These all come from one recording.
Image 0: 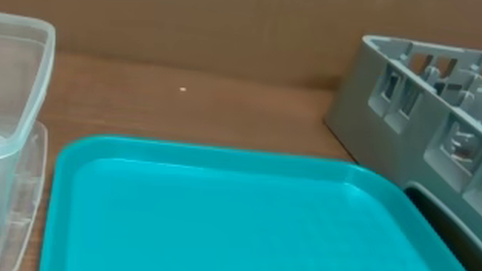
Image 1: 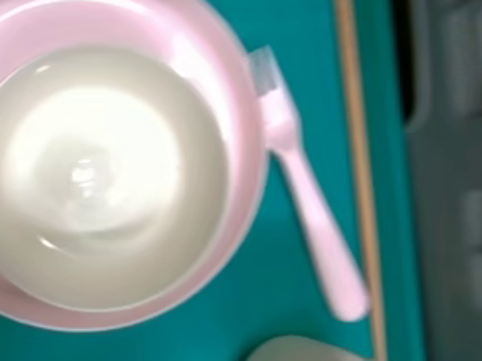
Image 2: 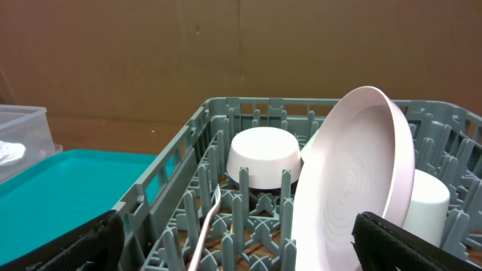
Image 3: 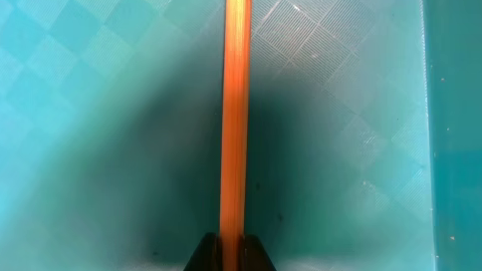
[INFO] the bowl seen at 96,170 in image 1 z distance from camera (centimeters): 28.1
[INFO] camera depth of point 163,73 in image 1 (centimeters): 29.1
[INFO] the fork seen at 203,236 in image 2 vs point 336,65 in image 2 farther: point 336,65 in image 2
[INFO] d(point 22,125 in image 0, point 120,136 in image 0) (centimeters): 17.8
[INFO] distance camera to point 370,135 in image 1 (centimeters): 32.5
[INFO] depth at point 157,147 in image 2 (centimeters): 55.9
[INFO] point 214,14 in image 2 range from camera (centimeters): 54.5
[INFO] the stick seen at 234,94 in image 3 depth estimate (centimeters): 9.4
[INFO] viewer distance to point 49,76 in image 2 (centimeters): 72.8
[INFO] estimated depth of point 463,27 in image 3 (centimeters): 8.4
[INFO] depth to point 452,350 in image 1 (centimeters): 31.2
